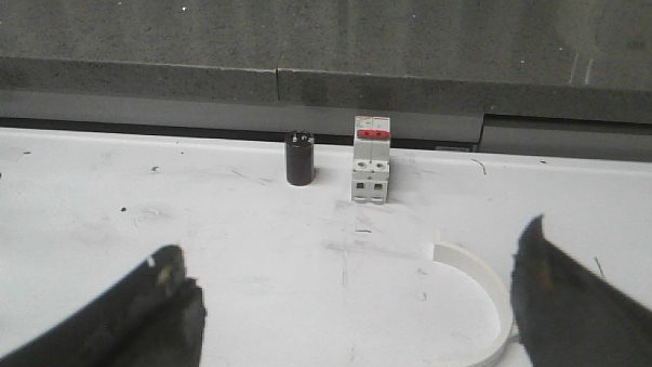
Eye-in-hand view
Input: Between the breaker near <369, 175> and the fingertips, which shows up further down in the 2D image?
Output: the fingertips
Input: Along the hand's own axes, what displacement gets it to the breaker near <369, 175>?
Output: 20 millimetres to the right, 147 millimetres down, 369 millimetres forward
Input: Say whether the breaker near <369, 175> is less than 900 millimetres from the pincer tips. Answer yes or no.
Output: yes
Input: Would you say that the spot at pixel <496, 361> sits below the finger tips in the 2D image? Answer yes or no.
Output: yes
